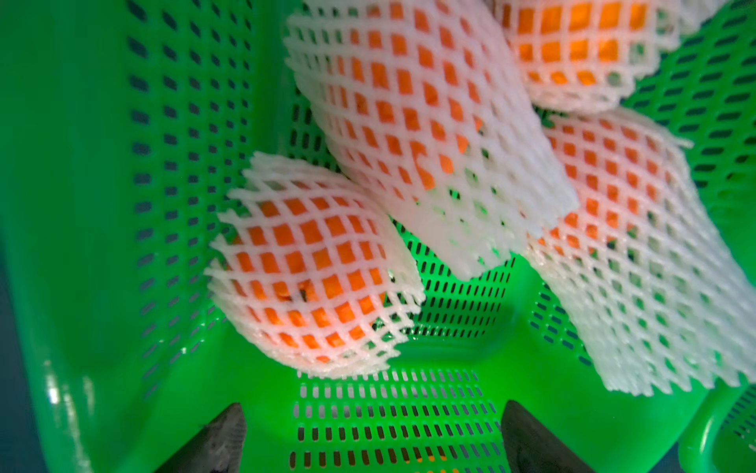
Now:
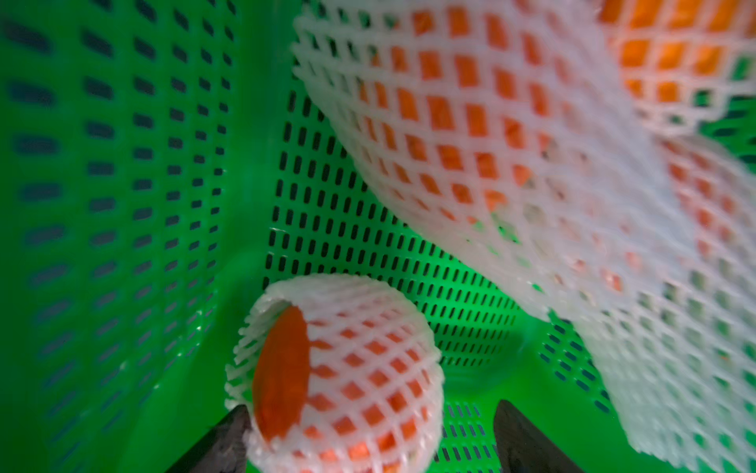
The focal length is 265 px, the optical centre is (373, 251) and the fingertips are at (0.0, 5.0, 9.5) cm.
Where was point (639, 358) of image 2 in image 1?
[597, 304]
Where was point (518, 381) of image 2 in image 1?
[512, 347]
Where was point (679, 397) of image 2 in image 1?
[631, 333]
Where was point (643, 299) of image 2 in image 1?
[592, 251]
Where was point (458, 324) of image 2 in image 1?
[452, 297]
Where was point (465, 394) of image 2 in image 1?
[463, 362]
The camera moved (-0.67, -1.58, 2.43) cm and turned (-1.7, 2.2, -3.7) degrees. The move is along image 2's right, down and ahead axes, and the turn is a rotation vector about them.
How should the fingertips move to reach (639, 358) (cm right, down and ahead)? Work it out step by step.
Match in image 1: (597, 304)
Lens distortion: small
Corrected for the turn = (597, 304) rotated by (1.7, -2.2, 3.7) degrees = (575, 308)
Parallax in x = 575 - 639 = -64 px
Pixels from centre = 575 - 373 = 202 px
Depth = (focal length * move right - pixels from centre * move ahead) / parallax = (265 * (-0.67) - 202 * 2.43) / (-64) = (-177.55 - 490.86) / (-64) = -668.41 / (-64) = 10.4 cm
Right of the camera ~ 10.5 cm
Down from the camera ~ 3.9 cm
Offset = (right, down, depth) - fingertips = (10.5, 3.9, 10.4) - (0.0, 5.0, 9.5) = (10.5, -1.1, 0.9) cm
If I closed now, would that point be between the fingertips? no
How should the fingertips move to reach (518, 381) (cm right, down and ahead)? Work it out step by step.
Match in image 1: (512, 347)
Lens distortion: small
Corrected for the turn = (512, 347) rotated by (1.7, -2.2, 3.7) degrees = (492, 345)
Parallax in y = 345 - 381 = -36 px
Pixels from centre = 345 - 251 = 94 px
Depth = (focal length * move down - pixels from centre * move ahead) / parallax = (265 * (-1.58) - 94 * 2.43) / (-36) = (-418.7 - 228.42) / (-36) = -647.12 / (-36) = 18.0 cm
Right of the camera ~ 9.9 cm
Down from the camera ~ 8.2 cm
Offset = (right, down, depth) - fingertips = (9.9, 8.2, 18.0) - (0.0, 5.0, 9.5) = (9.9, 3.2, 8.5) cm
If I closed now, would that point be between the fingertips? no
